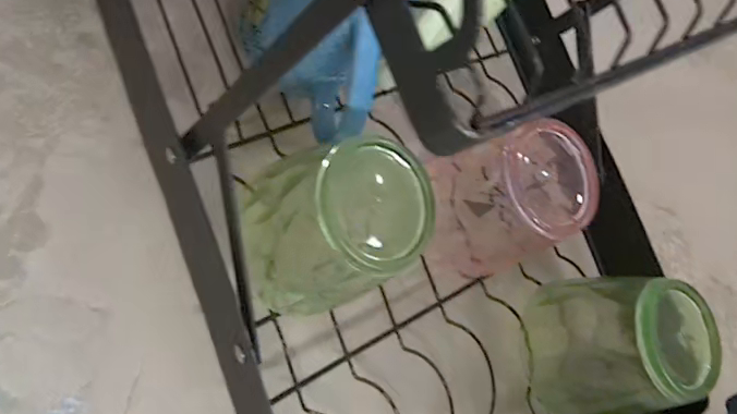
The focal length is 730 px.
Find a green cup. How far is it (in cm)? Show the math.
Location: (617, 348)
Edges: (528, 352), (719, 343)
Span in the image = √((719 − 528)² + (352 − 343)²) = 191 px
Actual span ≈ 11.1 cm
Distance from the camera = focal length × actual span / span in the image = 730 × 11.1 / 191 = 42.4 cm
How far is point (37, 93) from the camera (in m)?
0.392
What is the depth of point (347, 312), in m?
0.422
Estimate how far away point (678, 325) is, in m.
0.412
